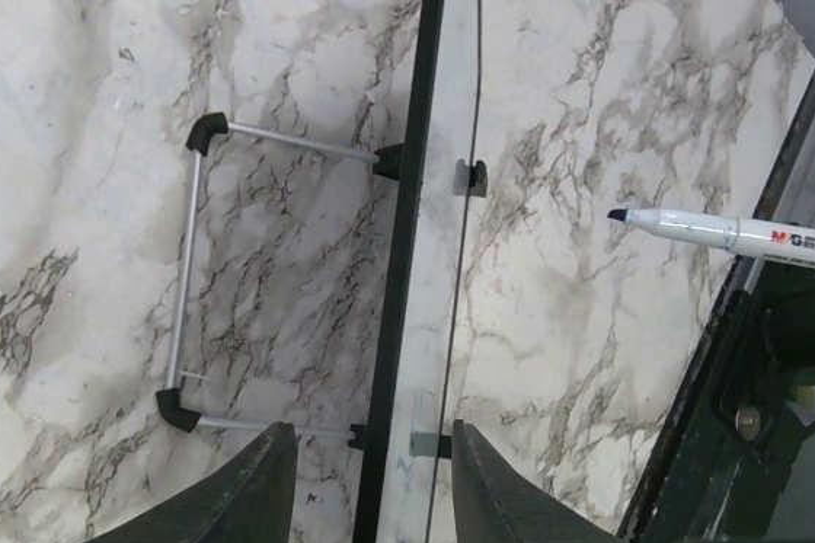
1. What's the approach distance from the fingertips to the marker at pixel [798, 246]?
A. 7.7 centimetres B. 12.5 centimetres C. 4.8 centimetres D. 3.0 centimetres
C. 4.8 centimetres
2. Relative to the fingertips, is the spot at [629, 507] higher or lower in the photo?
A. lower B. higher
A. lower
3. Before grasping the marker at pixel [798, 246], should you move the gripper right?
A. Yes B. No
A. Yes
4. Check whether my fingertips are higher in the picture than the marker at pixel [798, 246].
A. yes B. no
B. no
